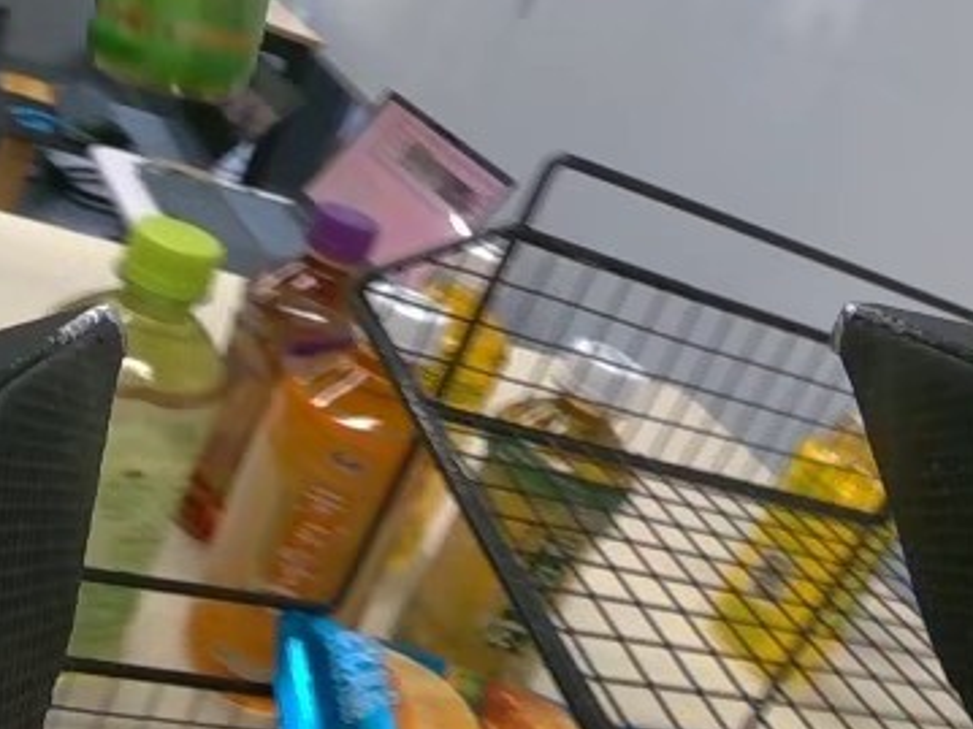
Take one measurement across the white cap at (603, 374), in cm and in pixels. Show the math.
Real size ≈ 3.2 cm
Edges: (558, 360), (640, 387)
Size in pixels = √((640 - 558)² + (387 - 360)²) = 86 px
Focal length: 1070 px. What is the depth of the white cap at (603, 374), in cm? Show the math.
Depth = focal length · real size / size in pixels = 1070 · 3.2 / 86 = 39.8 cm
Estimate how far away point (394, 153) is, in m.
1.412
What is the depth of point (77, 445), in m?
0.089
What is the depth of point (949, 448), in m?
0.085
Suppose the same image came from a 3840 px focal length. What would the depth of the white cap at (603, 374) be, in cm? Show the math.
Depth = focal length · real size / size in pixels = 3840 · 3.2 / 86 = 142.9 cm
